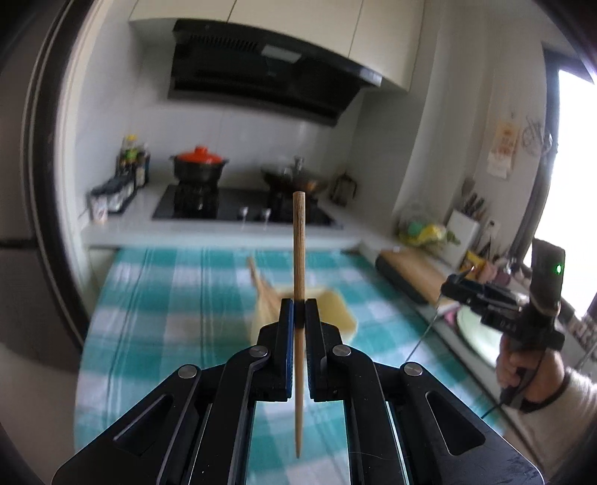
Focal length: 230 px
distance from camera to the point at column 425, row 75 (cm)? Number only. 73.5
what is distance between the point at column 425, row 75 and the point at column 234, row 268
Use cm. Number only. 118.7
What is the distance between the point at column 366, row 163 and the point at column 116, row 309, measured point to point (cm)? Number only. 127.9
The point at column 116, row 309 and the point at column 442, row 94: which is further from the camera? point at column 442, row 94
Can you tell how far the point at column 234, row 268 is from the camera (cm)? Number only. 64.2
What's the spatial distance between the point at column 205, row 100 and the point at column 442, row 94 (cm)? Number only. 117.5
Work out how much farther the point at column 366, row 163 lies from the camera than the point at column 205, row 100 does. Use cm. Number only. 29.2
What depth does the camera see the point at column 359, row 332 at (cm)? Number only. 52.8
